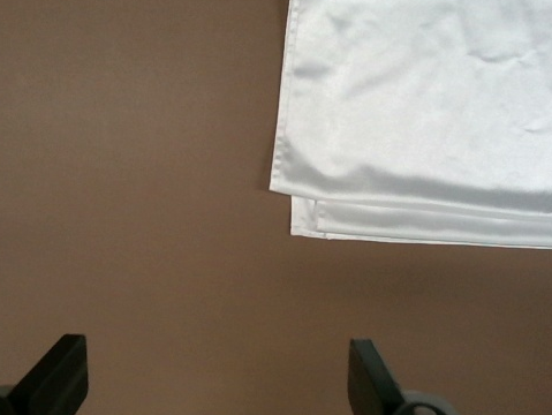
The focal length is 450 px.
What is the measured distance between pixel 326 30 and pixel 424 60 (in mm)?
127

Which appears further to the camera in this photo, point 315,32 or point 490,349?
point 490,349

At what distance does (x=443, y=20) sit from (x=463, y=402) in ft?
1.63

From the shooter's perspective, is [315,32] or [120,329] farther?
[120,329]

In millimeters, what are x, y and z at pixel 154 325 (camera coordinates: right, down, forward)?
(-162, 157, 591)

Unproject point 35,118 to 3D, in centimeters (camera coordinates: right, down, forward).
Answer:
(-31.2, -11.5, 55.2)

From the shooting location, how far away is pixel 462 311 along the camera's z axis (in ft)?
1.97

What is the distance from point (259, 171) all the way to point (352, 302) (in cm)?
20.9

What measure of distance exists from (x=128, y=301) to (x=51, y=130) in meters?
0.24

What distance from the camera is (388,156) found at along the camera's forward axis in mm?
567

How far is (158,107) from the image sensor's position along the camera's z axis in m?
0.56

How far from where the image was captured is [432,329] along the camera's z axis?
602 mm

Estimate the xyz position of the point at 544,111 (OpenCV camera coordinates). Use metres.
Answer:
(0.332, -0.120, 0.568)

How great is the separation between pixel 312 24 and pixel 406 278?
0.34m

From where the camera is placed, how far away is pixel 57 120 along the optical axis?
0.55 m

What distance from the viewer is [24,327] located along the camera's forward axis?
58.6 cm

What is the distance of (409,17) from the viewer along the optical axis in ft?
1.80

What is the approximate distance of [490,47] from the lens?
0.56 m

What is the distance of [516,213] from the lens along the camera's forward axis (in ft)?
1.90

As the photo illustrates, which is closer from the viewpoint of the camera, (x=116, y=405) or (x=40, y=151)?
(x=40, y=151)

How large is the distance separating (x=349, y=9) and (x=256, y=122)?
17.9cm
